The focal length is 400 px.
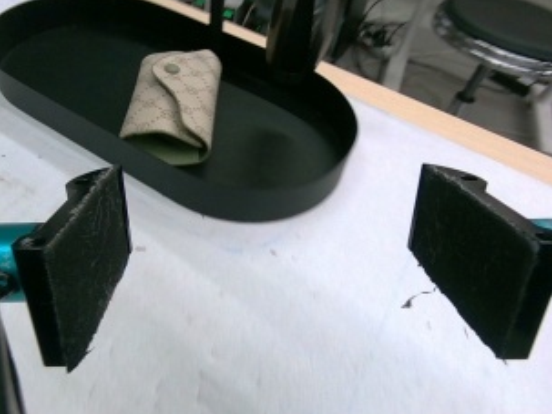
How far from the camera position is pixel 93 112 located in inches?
11.02

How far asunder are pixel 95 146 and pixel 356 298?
0.602 feet

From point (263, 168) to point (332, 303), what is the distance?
0.105 metres

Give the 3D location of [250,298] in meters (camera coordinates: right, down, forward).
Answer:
(-0.014, 0.048, 0.207)

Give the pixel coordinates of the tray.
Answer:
[281, 188]

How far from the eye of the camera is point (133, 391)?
0.544ft

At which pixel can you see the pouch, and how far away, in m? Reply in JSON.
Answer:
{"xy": [173, 103], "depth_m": 0.256}

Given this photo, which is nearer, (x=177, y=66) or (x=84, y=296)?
(x=84, y=296)

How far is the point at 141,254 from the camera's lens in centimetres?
21.1

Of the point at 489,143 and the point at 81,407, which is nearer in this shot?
the point at 81,407

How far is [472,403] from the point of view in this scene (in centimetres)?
19.4

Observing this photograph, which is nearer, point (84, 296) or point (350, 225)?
point (84, 296)

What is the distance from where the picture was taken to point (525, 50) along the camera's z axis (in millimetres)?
823

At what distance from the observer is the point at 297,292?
215mm

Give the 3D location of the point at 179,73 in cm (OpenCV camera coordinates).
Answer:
(-6.8, -9.3, 27.3)

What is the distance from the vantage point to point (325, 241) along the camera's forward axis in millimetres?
242

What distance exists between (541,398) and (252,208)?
17.1 cm

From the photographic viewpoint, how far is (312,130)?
1.018 ft

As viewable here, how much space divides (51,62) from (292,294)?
0.272m
